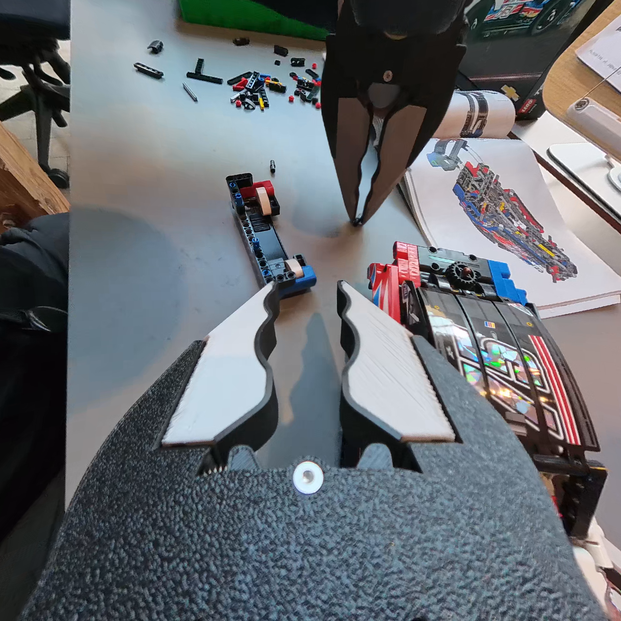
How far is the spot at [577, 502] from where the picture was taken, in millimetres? 117 mm
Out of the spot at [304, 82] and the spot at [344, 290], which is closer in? the spot at [344, 290]
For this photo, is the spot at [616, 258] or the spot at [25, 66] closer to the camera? the spot at [616, 258]
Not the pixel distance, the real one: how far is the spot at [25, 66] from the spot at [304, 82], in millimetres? 1272 mm
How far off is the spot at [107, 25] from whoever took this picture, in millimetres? 398 mm
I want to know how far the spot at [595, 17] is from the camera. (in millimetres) 333 mm
